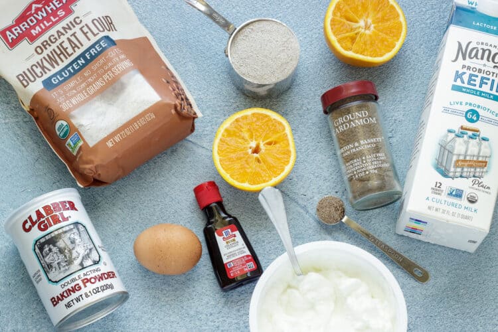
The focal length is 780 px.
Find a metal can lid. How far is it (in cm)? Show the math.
Location: (36, 204)
Endpoints: (3, 224), (73, 188)
Span in the image = sqrt((73 - 3)**2 + (224 - 188)**2) = 79 px
Actual span ~ 6.3 cm
Distance from the camera = focal length * actual span / span in the image = 780 * 6.3 / 79 = 62.2 cm
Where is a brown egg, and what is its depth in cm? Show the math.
Location: (167, 249)
Endpoints: (133, 247), (202, 251)
Span in the image = sqrt((202 - 133)**2 + (251 - 247)**2) = 69 px
Actual span ~ 5.6 cm
Distance from the camera = focal length * actual span / span in the image = 780 * 5.6 / 69 = 63.3 cm
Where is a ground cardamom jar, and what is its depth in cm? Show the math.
Location: (361, 145)
Endpoints: (345, 84), (378, 206)
Span in the image = sqrt((378 - 345)**2 + (206 - 84)**2) = 126 px
Actual span ~ 10.7 cm
Distance from the camera = focal length * actual span / span in the image = 780 * 10.7 / 126 = 66.2 cm
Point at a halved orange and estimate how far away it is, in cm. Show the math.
Location: (254, 149)
Endpoints: (220, 174), (288, 123)
Span in the image = sqrt((288 - 220)**2 + (174 - 123)**2) = 85 px
Actual span ~ 7.2 cm
Distance from the camera = focal length * actual span / span in the image = 780 * 7.2 / 85 = 66.1 cm
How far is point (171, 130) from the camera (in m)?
0.661
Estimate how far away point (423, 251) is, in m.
0.682
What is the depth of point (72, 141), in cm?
64.9
